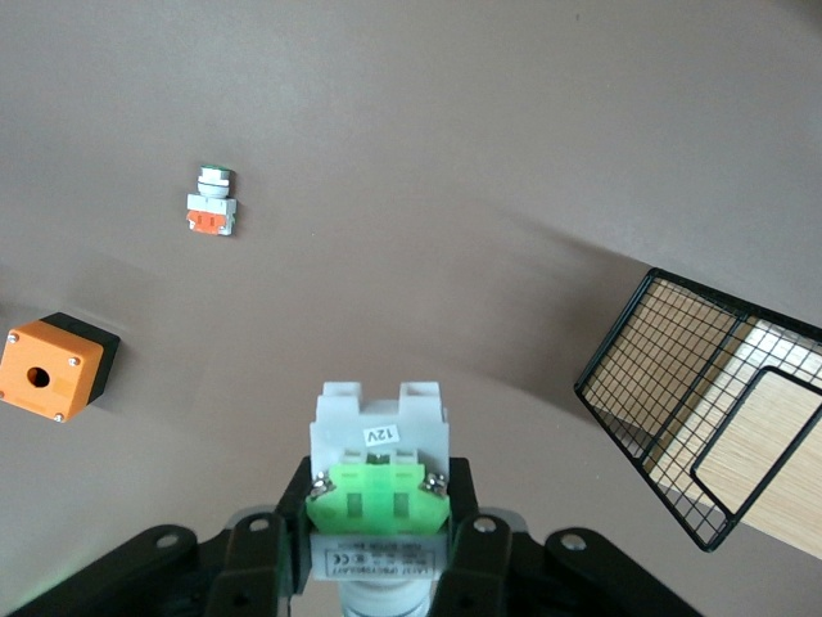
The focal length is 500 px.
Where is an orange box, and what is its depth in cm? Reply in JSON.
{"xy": [50, 366], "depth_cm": 47.2}
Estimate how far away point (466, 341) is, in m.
0.54
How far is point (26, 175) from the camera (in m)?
0.48
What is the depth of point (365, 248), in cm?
50.9
